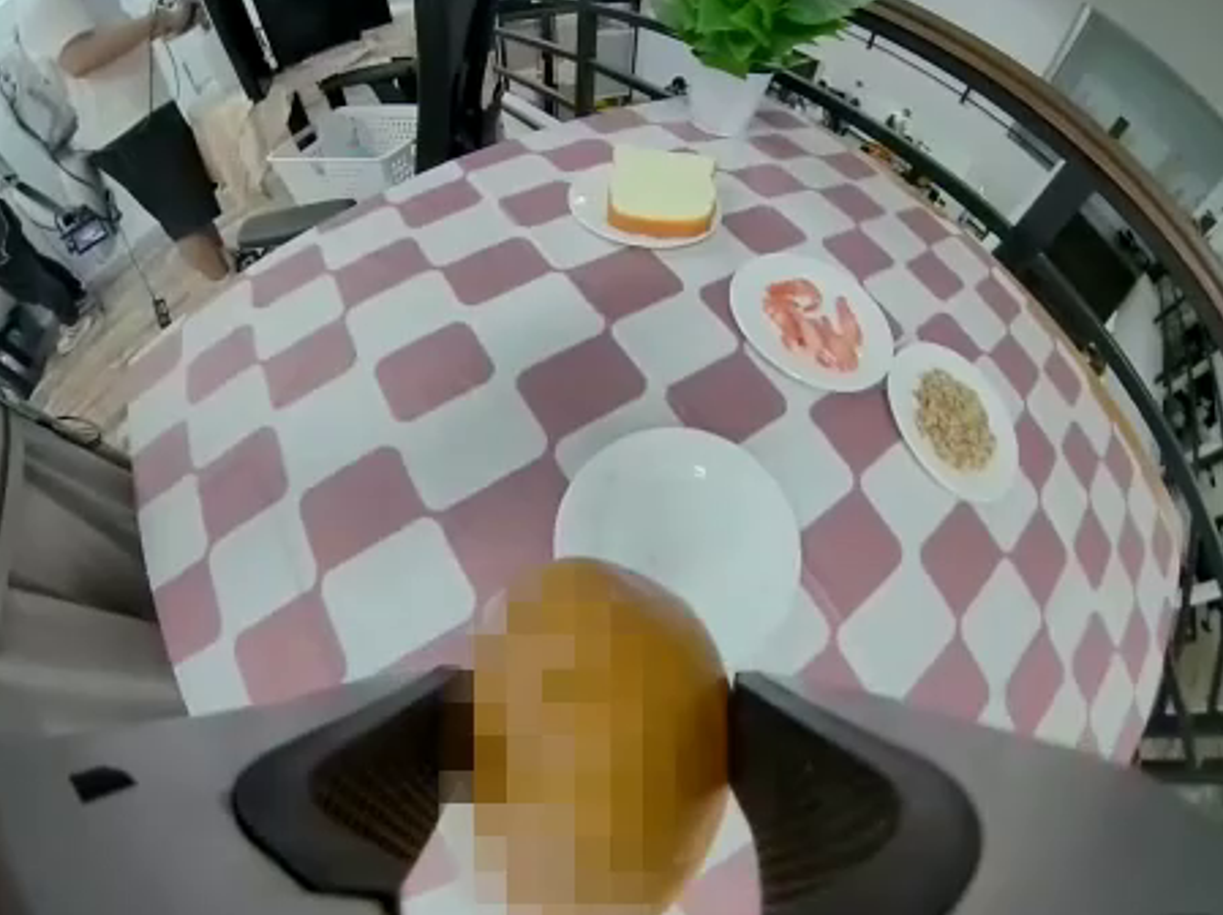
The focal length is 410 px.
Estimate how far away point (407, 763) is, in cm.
7.9
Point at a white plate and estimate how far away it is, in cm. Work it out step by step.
Position in the image: (682, 502)
Edge pixels: (589, 462), (795, 596)
Span in the image = √((795 - 589)² + (596 - 462)²) = 246 px
Real span ≈ 15.6 cm
Depth = focal length · real span / span in the image = 410 · 15.6 / 246 = 26.0 cm
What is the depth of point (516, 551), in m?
0.25
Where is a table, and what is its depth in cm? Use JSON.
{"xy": [385, 377], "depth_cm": 29.6}
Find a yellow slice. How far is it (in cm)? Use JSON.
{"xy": [660, 194], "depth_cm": 33.4}
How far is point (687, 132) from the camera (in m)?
0.44
